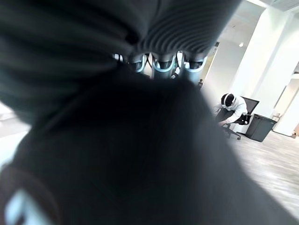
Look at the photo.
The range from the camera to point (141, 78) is 7.9 cm.
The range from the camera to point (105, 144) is 6.5 cm.
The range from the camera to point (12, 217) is 6.2 cm.
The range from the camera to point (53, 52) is 5.4 cm.
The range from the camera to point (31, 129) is 7.1 cm.
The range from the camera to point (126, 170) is 6.1 cm.
